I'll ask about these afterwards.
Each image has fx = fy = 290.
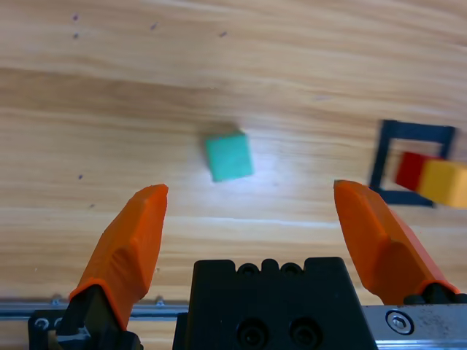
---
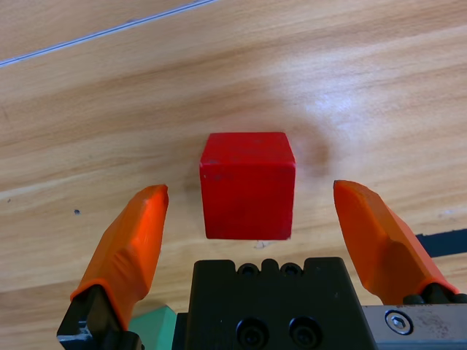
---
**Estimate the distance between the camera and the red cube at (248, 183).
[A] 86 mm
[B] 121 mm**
[B] 121 mm

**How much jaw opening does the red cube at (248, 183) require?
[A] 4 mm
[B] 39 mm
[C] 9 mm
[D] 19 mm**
[B] 39 mm

